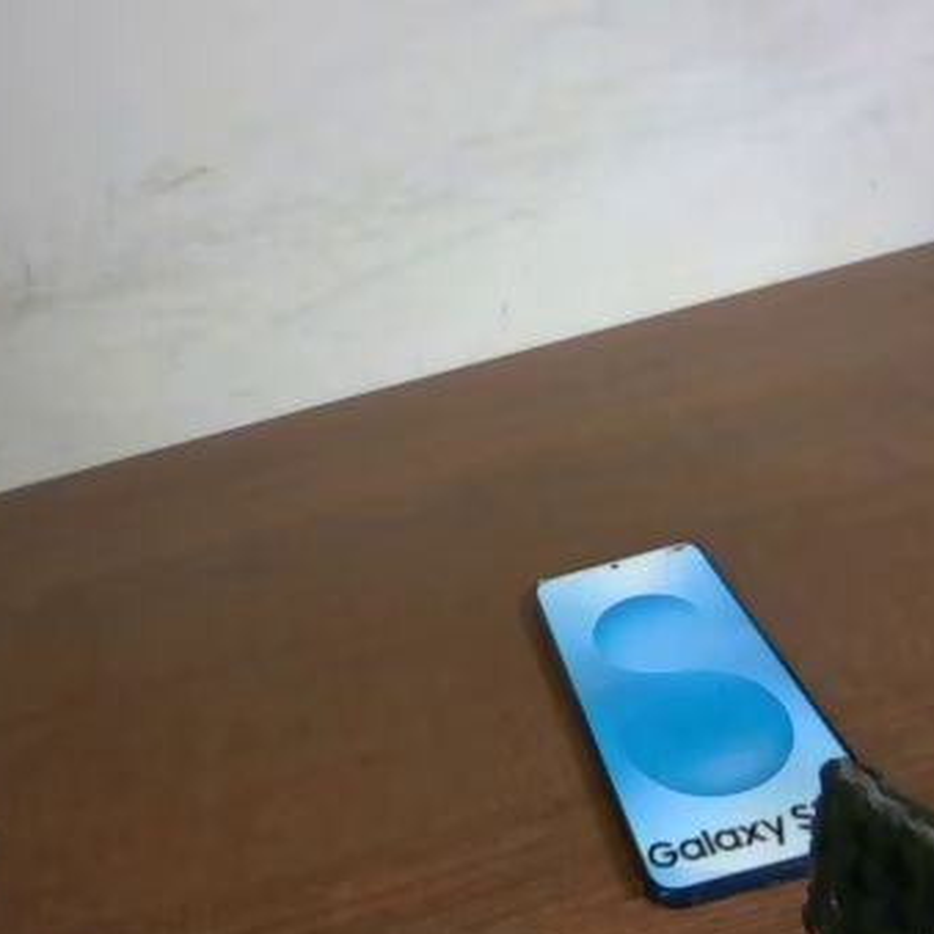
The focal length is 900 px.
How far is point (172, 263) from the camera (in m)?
0.58
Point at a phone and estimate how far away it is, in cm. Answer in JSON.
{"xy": [714, 739], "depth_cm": 29.9}
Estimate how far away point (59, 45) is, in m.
0.51
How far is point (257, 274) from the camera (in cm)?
58.7
